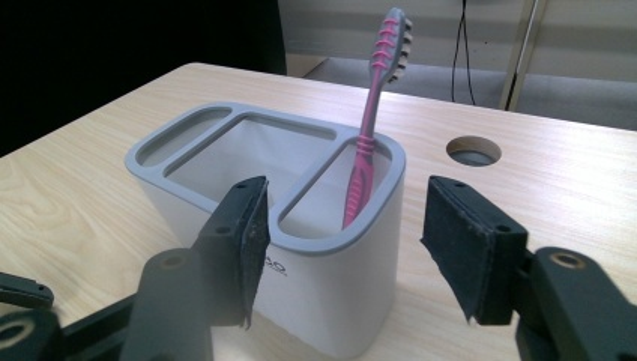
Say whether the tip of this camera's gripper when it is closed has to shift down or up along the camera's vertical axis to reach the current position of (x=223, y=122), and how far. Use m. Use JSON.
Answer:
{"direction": "up", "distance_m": 0.041}

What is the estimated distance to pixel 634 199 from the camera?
9.82 inches

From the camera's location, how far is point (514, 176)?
0.285 metres

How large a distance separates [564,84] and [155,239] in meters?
1.882

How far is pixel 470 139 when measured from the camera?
0.338 m

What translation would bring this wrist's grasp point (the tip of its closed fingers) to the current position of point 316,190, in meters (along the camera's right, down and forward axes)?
(-0.010, 0.000, 0.083)

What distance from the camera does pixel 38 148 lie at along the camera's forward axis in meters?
0.461

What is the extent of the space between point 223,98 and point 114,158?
17.2 centimetres

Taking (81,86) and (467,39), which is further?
(467,39)

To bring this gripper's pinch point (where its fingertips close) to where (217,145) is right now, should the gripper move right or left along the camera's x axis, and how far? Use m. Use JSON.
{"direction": "left", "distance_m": 0.070}

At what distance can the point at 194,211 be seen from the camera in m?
0.152

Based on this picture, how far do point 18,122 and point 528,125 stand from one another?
53.06 inches

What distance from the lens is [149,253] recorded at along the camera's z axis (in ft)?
0.914

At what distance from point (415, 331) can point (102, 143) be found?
45.0 centimetres

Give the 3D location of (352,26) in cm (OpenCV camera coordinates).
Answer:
(15.8, -70.6, 149.7)

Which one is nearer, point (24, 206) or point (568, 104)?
point (24, 206)

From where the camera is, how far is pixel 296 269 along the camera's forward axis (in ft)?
0.418

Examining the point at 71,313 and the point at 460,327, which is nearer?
the point at 460,327

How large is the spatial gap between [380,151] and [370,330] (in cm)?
10.0

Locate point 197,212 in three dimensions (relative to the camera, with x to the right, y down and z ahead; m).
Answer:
(-0.055, 0.015, 0.150)

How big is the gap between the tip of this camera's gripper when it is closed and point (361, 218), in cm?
1.6

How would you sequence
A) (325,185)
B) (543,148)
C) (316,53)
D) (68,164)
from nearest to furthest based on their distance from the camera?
(325,185)
(543,148)
(68,164)
(316,53)

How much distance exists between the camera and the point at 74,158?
0.422 metres

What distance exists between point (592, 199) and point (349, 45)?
4.829 feet

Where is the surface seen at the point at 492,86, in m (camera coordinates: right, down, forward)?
(0.737, -0.395, 1.374)

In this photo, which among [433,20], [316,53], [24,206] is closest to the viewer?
[24,206]

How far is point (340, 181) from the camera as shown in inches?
7.29
